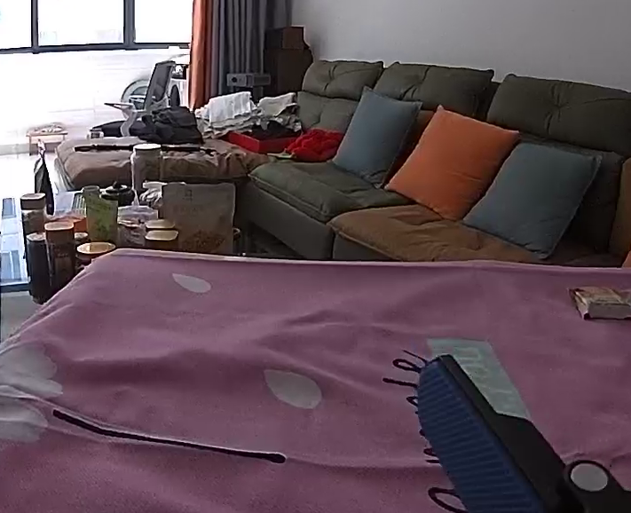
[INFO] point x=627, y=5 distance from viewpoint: 1.60 metres
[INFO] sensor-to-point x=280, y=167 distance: 2.40 metres
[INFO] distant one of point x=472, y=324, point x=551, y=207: point x=551, y=207
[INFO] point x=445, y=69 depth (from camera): 2.31 metres
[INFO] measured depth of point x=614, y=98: 1.61 metres
